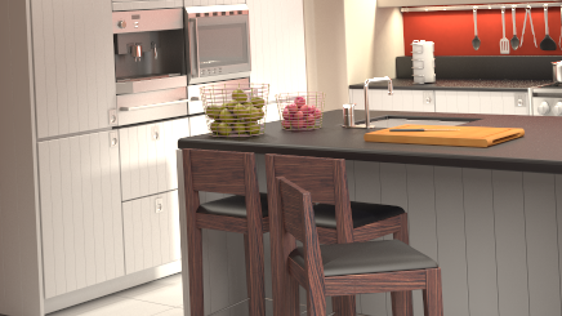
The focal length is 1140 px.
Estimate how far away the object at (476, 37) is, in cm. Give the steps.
Edge pixels: (503, 5), (503, 52)
True size ≈ 34.8 cm
Size in the image = 52 − 5 = 47 px
Distance from the camera = focal length × true size ÷ size in the image = 1140 × 34.8 ÷ 47 = 844.1 cm
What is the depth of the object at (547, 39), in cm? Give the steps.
Edge pixels: (545, 5), (548, 51)
True size ≈ 32.4 cm
Size in the image = √((548 − 545)² + (51 − 5)²) = 46 px
Distance from the camera = focal length × true size ÷ size in the image = 1140 × 32.4 ÷ 46 = 803.0 cm
